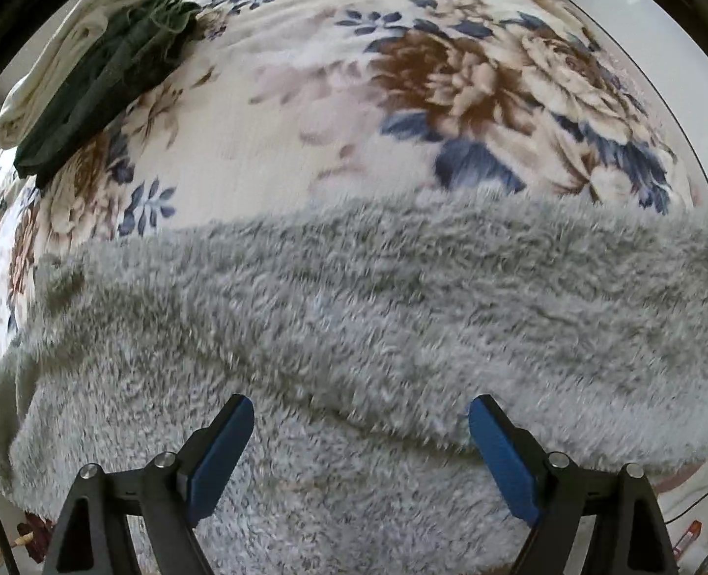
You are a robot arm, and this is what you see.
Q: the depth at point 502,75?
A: 24.1cm
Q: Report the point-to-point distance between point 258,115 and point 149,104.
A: 19.0cm
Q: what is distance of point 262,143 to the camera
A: 23.6cm
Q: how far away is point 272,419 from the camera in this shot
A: 18.5cm
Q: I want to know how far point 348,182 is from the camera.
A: 22.5cm
